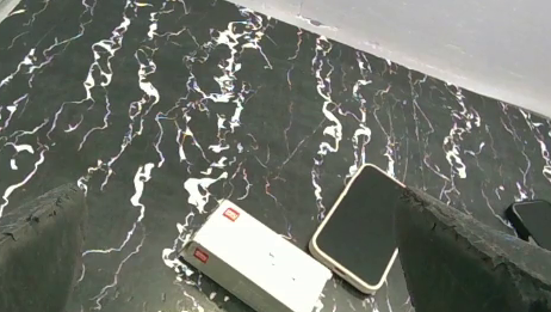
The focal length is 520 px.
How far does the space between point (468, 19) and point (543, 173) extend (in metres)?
0.237

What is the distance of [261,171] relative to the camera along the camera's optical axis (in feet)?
1.745

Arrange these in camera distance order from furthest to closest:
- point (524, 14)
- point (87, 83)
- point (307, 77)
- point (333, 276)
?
1. point (524, 14)
2. point (307, 77)
3. point (87, 83)
4. point (333, 276)

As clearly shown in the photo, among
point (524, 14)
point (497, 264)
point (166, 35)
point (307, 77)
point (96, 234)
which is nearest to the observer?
point (497, 264)

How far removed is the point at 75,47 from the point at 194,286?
11.91 inches

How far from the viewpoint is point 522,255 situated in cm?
9.6

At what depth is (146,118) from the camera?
0.522 m

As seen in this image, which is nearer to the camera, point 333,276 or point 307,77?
point 333,276

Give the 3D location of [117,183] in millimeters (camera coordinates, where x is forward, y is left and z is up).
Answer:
(459, 143, -25)

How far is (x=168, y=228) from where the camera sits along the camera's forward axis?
1.469 feet

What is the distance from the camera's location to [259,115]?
0.588 meters

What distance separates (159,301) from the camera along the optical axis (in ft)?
1.322

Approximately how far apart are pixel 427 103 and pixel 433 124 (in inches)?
1.68

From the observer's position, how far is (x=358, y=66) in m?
0.729

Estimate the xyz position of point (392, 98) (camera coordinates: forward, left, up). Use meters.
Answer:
(0.706, -0.158, 0.078)

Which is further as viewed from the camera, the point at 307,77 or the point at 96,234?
the point at 307,77

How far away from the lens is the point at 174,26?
0.640 m

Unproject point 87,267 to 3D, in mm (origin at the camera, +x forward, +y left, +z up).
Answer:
(399, 148, -87)

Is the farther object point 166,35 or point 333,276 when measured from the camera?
point 166,35

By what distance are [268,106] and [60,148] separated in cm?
24.1

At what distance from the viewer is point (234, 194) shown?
1.642 ft

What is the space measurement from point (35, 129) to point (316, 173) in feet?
0.938

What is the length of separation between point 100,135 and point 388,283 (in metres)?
0.307
